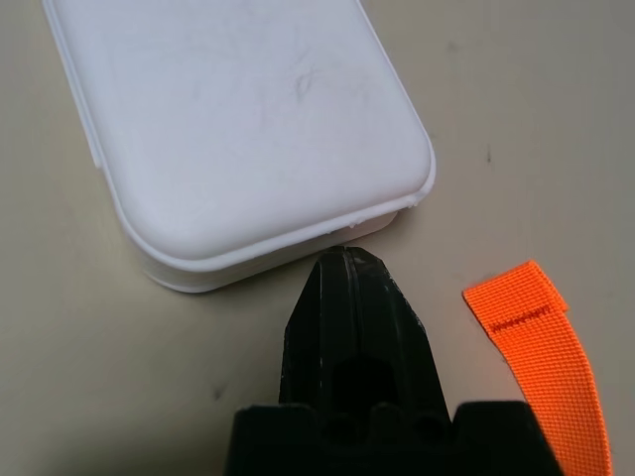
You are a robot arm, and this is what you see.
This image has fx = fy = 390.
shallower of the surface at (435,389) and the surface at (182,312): surface at (435,389)
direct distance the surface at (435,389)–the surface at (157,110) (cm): 8.4
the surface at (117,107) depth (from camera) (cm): 9.0
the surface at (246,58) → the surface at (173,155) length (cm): 3.2
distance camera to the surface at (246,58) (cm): 9.8
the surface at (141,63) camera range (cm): 9.4
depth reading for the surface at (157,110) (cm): 9.0
